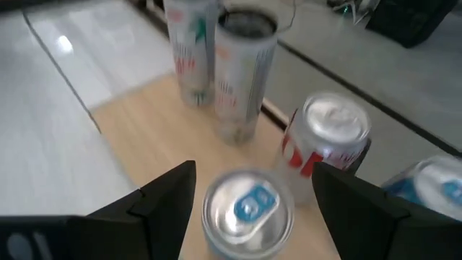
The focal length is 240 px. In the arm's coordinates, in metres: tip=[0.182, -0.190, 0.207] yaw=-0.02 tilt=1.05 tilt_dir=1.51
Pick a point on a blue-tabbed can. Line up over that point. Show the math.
Blue-tabbed can: at (247, 211)
Going straight down, the gripper lands at: (246, 201)
Offset right in the image ≈ 0.000 m
Offset up in the image ≈ -0.006 m
Image right, in the arm's axes = (cos(yaw), sin(yaw)) = (cos(-0.02), sin(-0.02)) = (1.000, -0.020)
Image up, in the arm's axes = (-sin(yaw), cos(yaw)) = (0.020, 1.000)
Move = offset right * image right + offset up * image up = 0.000 * (1.000, -0.020) + (-0.006) * (0.020, 1.000) = (0.000, -0.006) m
Target = tip + move = (0.182, -0.190) + (0.000, -0.006) = (0.182, -0.196) m
Distance to move = sqrt(0.000^2 + (-0.006)^2) = 0.006 m
Lined up to begin with (within 0.02 m)? 0.006 < 0.02, so yes
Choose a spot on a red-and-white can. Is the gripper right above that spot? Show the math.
Red-and-white can: at (325, 141)
Going straight down, the gripper lands at: (246, 201)
Offset right in the image ≈ 0.066 m
Offset up in the image ≈ 0.056 m
Image right, in the arm's axes = (cos(yaw), sin(yaw)) = (cos(-0.02), sin(-0.02)) = (1.000, -0.020)
Image up, in the arm's axes = (-sin(yaw), cos(yaw)) = (0.020, 1.000)
Move = offset right * image right + offset up * image up = 0.066 * (1.000, -0.020) + 0.056 * (0.020, 1.000) = (0.067, 0.055) m
Target = tip + move = (0.182, -0.190) + (0.067, 0.055) = (0.249, -0.135) m
Distance to move = sqrt(0.067^2 + 0.055^2) = 0.087 m
Lined up (within 0.02 m)? 0.087 >= 0.02, so no
